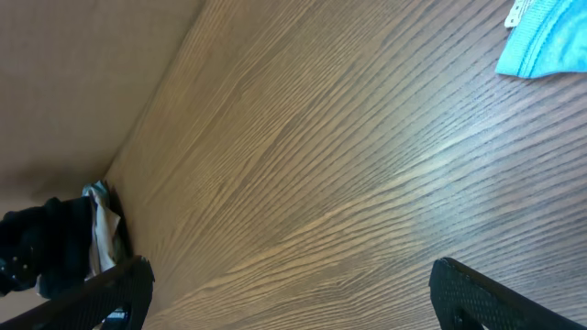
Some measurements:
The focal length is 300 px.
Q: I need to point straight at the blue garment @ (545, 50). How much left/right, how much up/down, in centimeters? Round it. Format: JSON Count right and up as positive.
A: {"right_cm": 16, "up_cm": 6}
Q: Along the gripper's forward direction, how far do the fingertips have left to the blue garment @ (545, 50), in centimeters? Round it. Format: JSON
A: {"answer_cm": 13}
